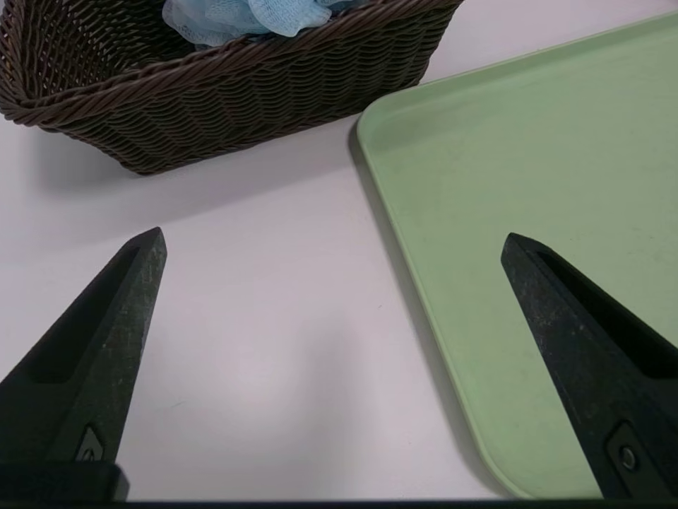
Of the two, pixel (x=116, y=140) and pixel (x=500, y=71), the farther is pixel (x=500, y=71).
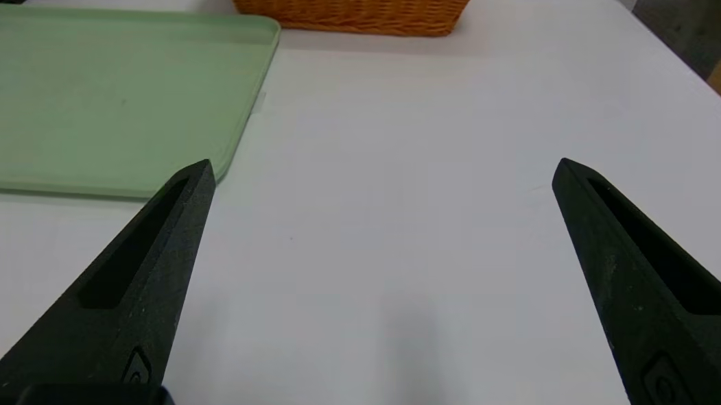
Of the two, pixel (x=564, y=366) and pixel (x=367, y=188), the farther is pixel (x=367, y=188).
